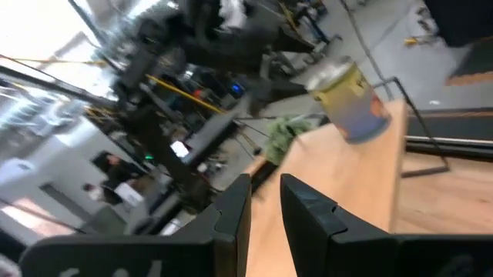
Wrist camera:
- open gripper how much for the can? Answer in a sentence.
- The real-world width of the can is close to 6.2 cm.
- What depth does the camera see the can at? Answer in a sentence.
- From where the picture was taken, the can is about 29.1 cm away.
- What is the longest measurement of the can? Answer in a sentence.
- End to end, the can spans about 11.7 cm.
